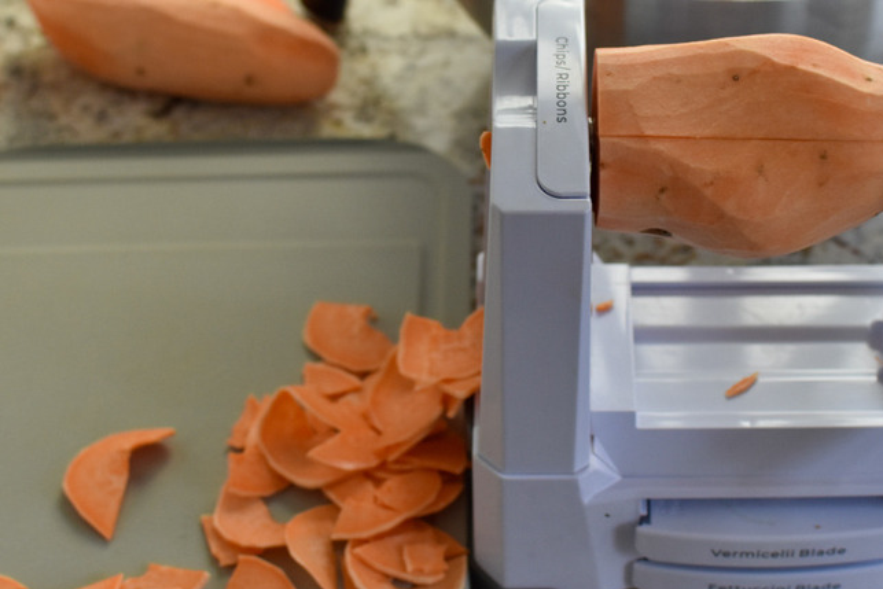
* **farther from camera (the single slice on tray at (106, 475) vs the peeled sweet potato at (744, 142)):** single slice on tray
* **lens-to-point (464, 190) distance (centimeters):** 87
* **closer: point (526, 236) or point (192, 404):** point (526, 236)
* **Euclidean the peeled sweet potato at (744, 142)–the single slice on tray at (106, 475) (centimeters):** 33
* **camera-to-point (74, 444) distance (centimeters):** 75
